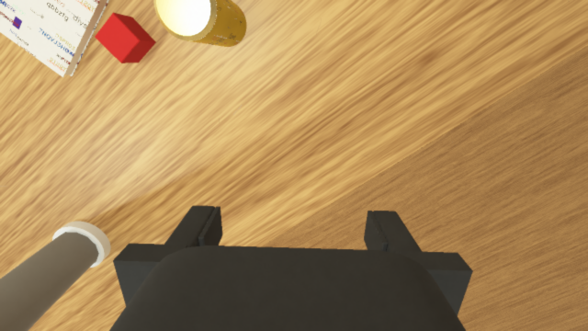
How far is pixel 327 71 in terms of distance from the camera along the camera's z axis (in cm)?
36.0

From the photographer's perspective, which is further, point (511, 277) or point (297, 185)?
point (511, 277)

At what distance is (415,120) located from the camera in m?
0.381

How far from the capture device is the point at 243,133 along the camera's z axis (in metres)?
0.397

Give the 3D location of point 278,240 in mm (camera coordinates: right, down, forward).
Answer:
(-90, 443, 1563)

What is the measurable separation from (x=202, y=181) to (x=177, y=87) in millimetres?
148

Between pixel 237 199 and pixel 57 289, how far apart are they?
283 mm

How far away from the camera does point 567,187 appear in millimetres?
1371

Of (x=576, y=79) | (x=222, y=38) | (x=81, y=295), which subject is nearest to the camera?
(x=222, y=38)

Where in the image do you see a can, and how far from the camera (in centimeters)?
(203, 20), 22.3 centimeters

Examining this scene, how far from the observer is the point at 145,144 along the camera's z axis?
40.9 centimetres

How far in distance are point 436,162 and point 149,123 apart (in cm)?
134.0

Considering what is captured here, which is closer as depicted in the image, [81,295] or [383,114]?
[383,114]

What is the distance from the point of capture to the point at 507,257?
61.07 inches

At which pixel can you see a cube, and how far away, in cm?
(125,39), 31.8 cm

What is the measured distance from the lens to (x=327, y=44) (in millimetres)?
348

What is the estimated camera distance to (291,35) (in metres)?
0.345

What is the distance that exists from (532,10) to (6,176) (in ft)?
2.647

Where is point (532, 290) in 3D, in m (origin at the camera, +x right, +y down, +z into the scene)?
(1.474, 0.770, 1.635)
